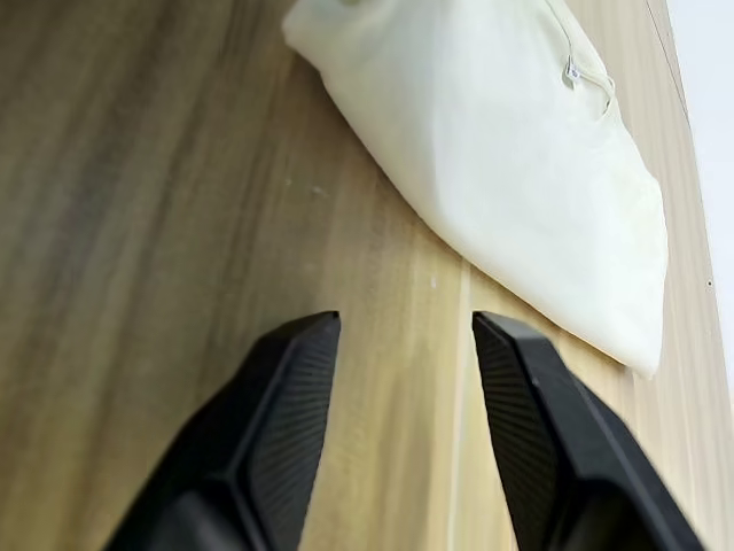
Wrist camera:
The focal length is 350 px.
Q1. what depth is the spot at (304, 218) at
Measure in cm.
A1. Roughly 10.8cm.

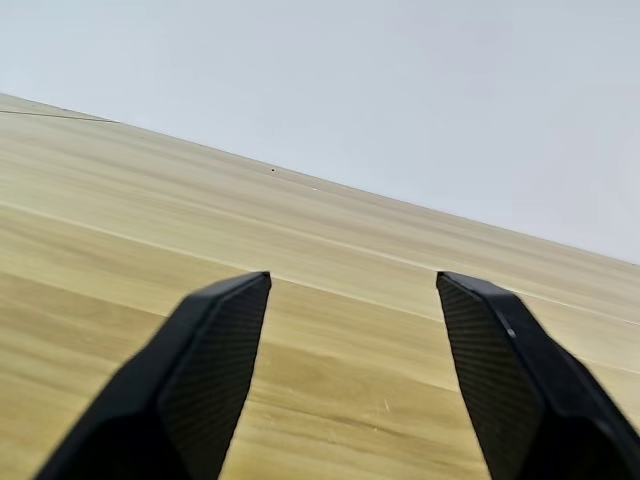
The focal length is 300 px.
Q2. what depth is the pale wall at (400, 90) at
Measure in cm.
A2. Roughly 45.6cm.

